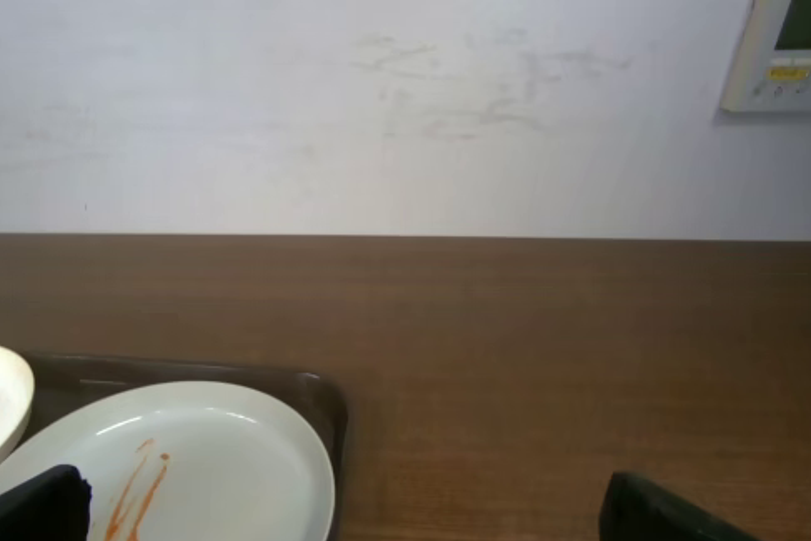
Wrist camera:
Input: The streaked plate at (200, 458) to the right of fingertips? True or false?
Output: False.
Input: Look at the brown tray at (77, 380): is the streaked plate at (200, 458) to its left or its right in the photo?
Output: Right.
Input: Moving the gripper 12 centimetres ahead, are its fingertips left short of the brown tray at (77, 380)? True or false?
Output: True.
